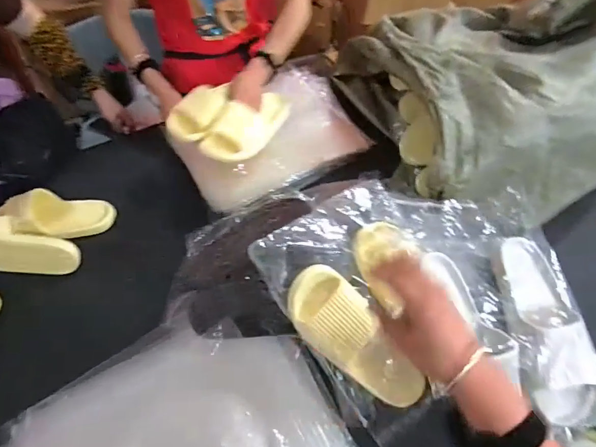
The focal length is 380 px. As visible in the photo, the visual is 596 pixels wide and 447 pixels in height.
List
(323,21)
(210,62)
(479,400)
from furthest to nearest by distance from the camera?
(323,21) → (210,62) → (479,400)

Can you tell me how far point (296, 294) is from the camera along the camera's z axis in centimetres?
58.6

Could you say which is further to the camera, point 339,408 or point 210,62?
point 210,62

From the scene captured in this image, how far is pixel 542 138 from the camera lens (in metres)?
0.669

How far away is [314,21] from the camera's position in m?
2.273

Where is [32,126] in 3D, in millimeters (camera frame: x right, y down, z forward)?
(-623, -228, 889)

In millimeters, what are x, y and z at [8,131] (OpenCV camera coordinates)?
(-647, -206, 845)

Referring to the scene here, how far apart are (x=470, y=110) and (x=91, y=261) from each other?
2.543ft

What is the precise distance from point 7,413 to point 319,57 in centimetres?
227.3

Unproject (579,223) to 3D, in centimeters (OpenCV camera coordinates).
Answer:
(58.3, 0.0, 80.8)

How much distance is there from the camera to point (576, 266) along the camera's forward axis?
799 mm

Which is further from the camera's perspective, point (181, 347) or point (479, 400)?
point (181, 347)

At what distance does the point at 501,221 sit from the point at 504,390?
38.1 centimetres

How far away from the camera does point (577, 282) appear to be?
0.792m

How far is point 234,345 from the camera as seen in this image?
2.002 feet

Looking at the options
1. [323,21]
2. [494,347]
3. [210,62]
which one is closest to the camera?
[494,347]

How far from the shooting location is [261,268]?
1.811 feet

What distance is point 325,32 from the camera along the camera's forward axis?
2.300 meters

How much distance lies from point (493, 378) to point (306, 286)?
0.939ft

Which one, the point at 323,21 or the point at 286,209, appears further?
the point at 323,21

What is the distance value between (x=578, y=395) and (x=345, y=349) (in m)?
0.321

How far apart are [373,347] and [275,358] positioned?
0.157m

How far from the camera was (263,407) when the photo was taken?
0.584 metres
